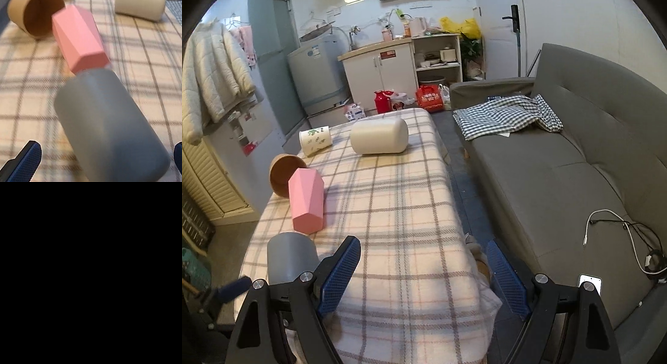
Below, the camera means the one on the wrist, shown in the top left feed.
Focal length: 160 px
Input: Compute the depth of the cream cup at (140,2) in camera coordinates. (Unit: centimetres) Digits only.
Output: 27.9
Input: Compute the depth of point (102,83) in camera coordinates. (Unit: centimetres) Digits only.
Output: 12.7
Input: Compute the depth of point (97,15) in camera coordinates. (Unit: centimetres) Digits only.
Output: 32.4
Input: Compute the depth of the grey cup at (108,135) in camera coordinates. (Unit: centimetres) Digits only.
Output: 10.5
